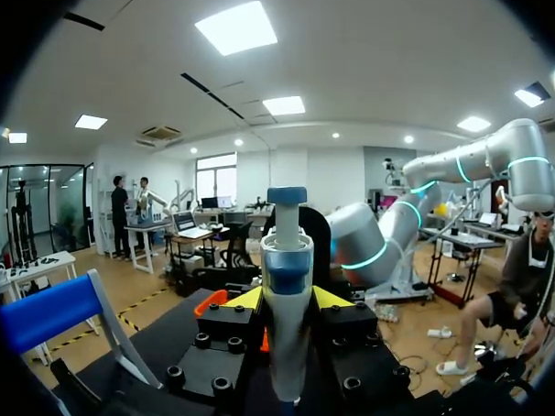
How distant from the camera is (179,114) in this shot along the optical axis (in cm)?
278.7

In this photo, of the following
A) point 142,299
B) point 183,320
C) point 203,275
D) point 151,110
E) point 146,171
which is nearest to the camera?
point 183,320

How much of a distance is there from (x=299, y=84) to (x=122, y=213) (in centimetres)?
374.3

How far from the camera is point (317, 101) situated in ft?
8.950

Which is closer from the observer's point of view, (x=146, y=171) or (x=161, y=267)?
(x=161, y=267)

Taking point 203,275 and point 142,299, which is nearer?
point 203,275

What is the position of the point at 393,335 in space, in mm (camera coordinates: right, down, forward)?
(970, 1077, 1162)

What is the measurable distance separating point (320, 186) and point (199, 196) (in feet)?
12.535

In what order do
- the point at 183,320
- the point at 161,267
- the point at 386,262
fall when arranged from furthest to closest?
the point at 161,267
the point at 183,320
the point at 386,262

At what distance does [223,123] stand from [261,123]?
780mm

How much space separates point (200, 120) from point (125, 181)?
247.2cm

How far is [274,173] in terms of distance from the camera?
17.594 feet

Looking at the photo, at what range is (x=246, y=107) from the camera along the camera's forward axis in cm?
293.2

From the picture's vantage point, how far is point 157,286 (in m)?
2.138

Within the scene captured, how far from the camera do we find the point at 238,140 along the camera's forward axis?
4.482 metres

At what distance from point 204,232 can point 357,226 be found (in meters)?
2.053

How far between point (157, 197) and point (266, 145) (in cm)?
333.0

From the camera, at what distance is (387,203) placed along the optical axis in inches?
179.11

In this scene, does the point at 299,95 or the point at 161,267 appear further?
the point at 161,267

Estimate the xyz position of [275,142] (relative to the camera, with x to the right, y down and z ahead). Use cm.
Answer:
(-6.8, -168.9, 482.2)

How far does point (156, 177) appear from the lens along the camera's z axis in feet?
15.357

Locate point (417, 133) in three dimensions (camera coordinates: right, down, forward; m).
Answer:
(2.991, -1.666, 3.190)

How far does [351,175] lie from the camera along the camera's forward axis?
492.5cm
